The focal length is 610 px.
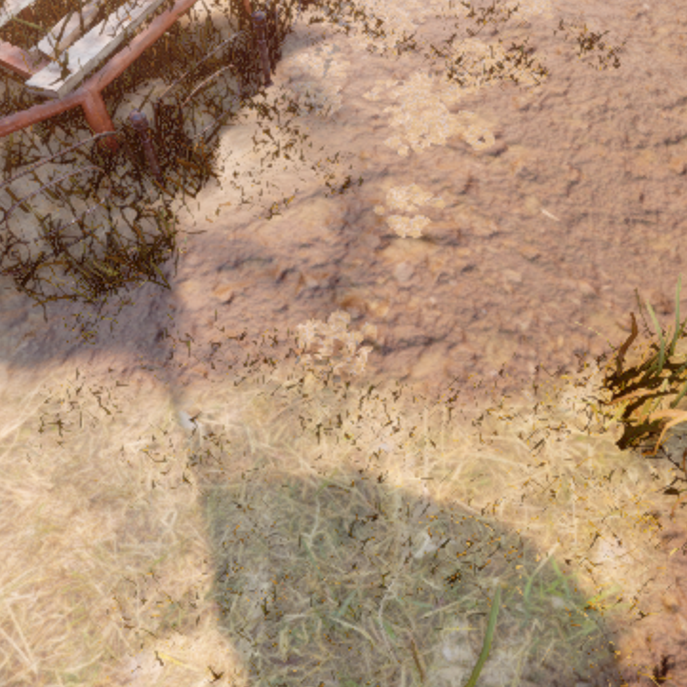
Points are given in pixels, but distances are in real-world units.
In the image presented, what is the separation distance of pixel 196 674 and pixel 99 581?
0.88 metres

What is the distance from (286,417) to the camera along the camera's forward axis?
4.76 meters

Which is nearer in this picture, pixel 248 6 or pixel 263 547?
pixel 263 547

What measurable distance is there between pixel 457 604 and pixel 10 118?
19.3ft

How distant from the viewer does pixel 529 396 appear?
469 cm

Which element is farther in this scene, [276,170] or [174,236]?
[276,170]

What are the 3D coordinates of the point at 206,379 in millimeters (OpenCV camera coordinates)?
(-1091, 323, 4914)

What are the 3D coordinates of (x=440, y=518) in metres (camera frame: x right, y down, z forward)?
(0.69, 1.25, 4.15)

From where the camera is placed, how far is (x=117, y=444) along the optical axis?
4.59 metres

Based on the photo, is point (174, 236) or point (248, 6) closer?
point (174, 236)

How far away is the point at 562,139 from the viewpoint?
6698 mm

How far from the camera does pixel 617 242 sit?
608 centimetres

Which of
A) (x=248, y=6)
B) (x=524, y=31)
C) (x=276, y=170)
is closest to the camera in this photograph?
(x=276, y=170)

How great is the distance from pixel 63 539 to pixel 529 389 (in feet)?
12.1

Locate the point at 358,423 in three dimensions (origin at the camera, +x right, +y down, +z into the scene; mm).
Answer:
(123, 652, 4720)

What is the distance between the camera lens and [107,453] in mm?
4547

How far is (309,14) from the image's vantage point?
28.3ft

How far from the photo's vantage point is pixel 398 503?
4235 millimetres

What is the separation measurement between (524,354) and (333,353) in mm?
1598

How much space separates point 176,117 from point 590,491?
5454mm

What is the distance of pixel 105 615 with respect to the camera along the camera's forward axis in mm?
3817

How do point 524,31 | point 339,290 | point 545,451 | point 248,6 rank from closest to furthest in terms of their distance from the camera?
point 545,451
point 339,290
point 524,31
point 248,6

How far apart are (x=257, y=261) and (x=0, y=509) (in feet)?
9.64
